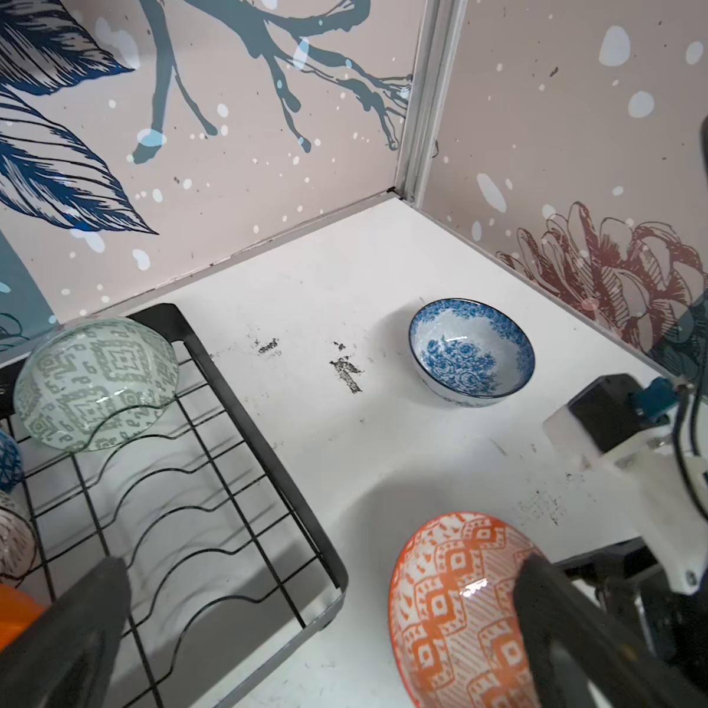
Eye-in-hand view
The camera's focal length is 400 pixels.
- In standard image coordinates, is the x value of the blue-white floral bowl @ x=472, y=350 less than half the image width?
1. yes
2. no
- 2. no
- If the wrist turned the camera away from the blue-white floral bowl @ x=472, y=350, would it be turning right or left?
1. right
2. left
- 2. left
